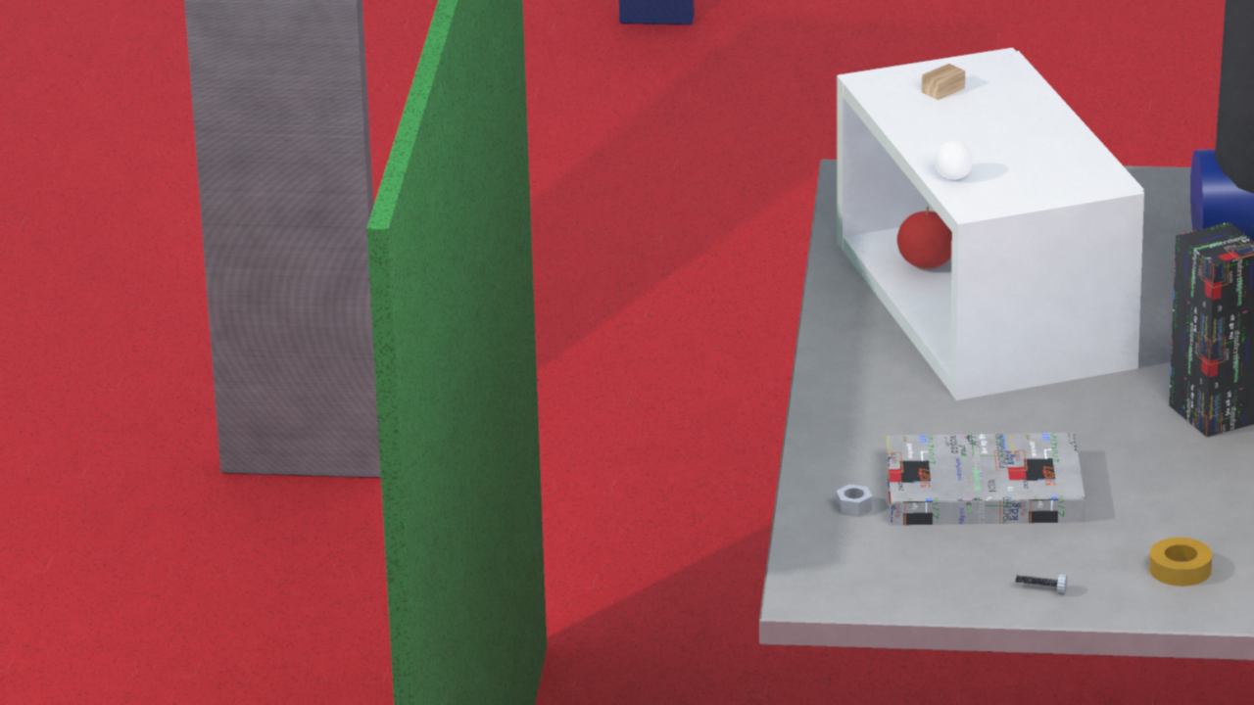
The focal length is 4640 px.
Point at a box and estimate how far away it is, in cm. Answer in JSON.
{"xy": [1213, 329], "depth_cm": 467.6}
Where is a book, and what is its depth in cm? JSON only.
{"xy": [985, 479], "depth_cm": 462.2}
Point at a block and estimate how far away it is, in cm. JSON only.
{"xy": [942, 81], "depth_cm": 496.1}
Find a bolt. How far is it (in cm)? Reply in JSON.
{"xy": [1045, 582], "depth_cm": 448.0}
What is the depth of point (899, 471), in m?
4.64
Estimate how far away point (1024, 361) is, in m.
4.82
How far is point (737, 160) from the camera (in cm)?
682.5
